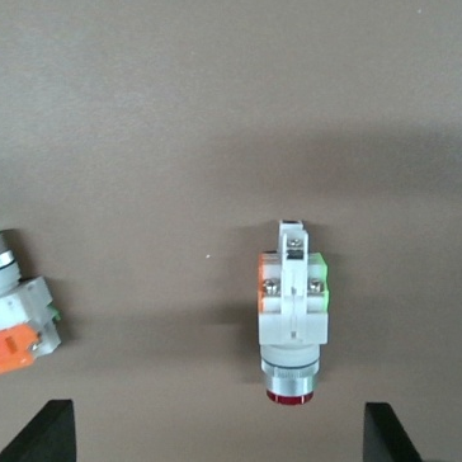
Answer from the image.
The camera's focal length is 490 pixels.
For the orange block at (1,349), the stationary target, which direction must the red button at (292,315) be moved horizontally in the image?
left
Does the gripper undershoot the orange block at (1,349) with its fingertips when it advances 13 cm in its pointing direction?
no
